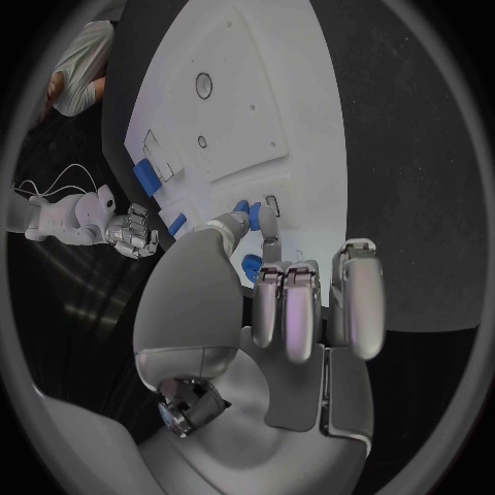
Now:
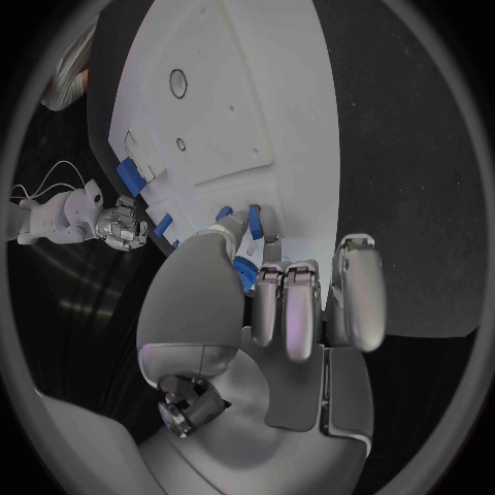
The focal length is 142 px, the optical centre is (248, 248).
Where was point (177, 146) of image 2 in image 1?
[198, 144]
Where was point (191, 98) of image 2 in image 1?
[215, 99]
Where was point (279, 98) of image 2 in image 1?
[293, 99]
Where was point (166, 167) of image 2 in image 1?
[184, 166]
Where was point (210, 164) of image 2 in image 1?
[230, 159]
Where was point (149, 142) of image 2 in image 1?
[168, 142]
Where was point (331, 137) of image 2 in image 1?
[337, 130]
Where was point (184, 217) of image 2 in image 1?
[197, 215]
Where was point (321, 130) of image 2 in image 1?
[328, 125]
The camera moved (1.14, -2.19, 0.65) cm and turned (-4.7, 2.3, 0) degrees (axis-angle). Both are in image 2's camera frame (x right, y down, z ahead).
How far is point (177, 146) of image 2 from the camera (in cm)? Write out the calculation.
Same point in image 1: (198, 144)
Lens distortion: too large to triangulate
Depth ~ 12.5 cm
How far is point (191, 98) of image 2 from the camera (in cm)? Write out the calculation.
Same point in image 1: (215, 99)
Lens distortion: too large to triangulate
Depth ~ 8.4 cm
